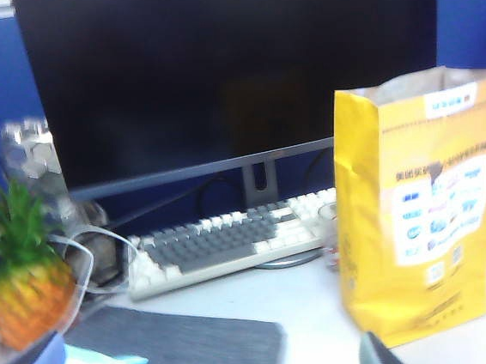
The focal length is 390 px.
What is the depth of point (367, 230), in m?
0.397
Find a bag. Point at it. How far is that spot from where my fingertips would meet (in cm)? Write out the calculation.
Where the fingertips would meet: at (209, 336), depth ≈ 9.5 cm
Bag: at (421, 197), depth ≈ 36.9 cm
Forward = object depth - fingertip depth = 36.9 - 9.5 = 27.4 cm
Right of the fingertips ≈ 17.3 cm
Down from the fingertips ≈ -2.2 cm
Distance = sqrt(forward^2 + right^2 + down^2) = sqrt(27.4^2 + 17.3^2 + (-2.2)^2) = 32.5 cm
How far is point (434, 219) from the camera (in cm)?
38.3
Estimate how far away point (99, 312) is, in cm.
53.9
